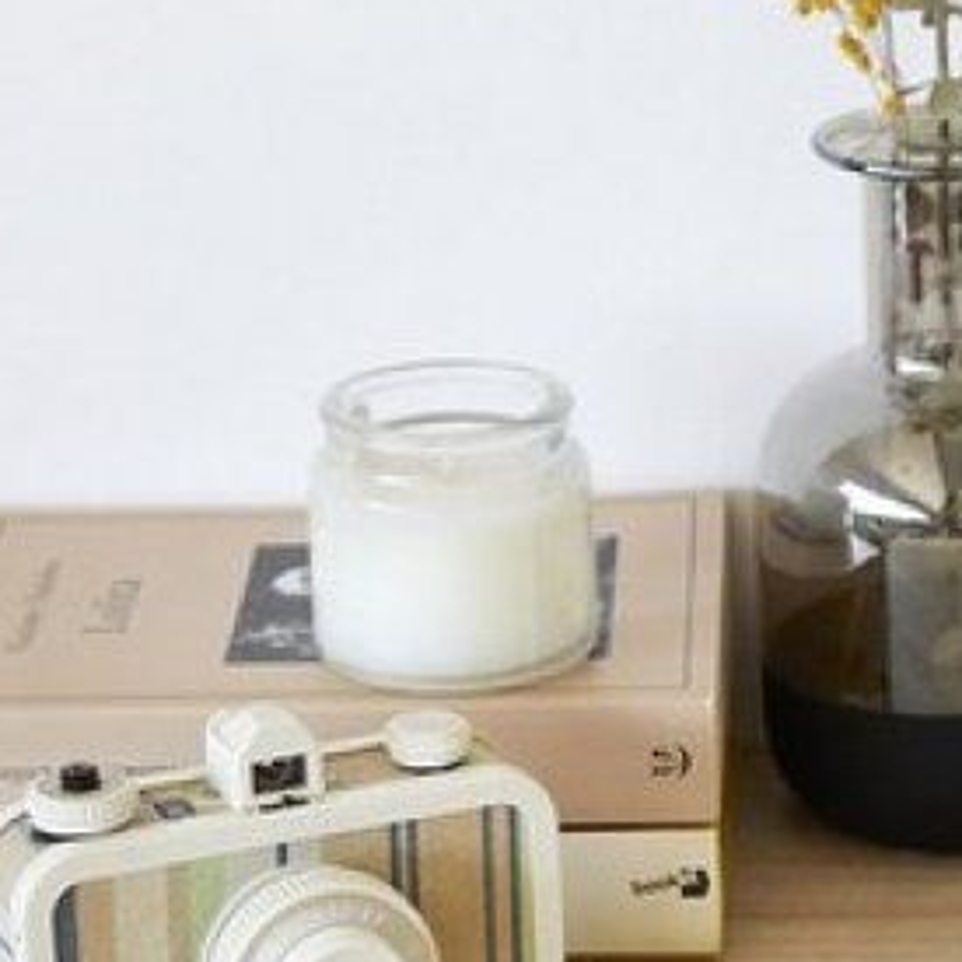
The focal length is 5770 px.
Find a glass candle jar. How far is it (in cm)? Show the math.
Position in the image: (453, 529)
Endpoints: (439, 358), (463, 687)
Apparent size = √((463 − 439)² + (687 − 358)²) = 330 px
Real size ≈ 7.0 cm
Distance = focal length × real size ÷ apparent size = 5770 × 7.0 ÷ 330 = 122.4 cm
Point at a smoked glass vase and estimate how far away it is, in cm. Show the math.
Position in the image: (939, 529)
Endpoints: (932, 152), (946, 844)
Apparent size = √((946 − 932)² + (844 − 152)²) = 692 px
Real size ≈ 15.1 cm
Distance = focal length × real size ÷ apparent size = 5770 × 15.1 ÷ 692 = 125.9 cm
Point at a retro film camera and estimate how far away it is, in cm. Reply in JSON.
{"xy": [264, 928], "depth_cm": 113.1}
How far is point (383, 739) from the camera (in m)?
1.173
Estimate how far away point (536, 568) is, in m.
1.223
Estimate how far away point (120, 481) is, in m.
1.329
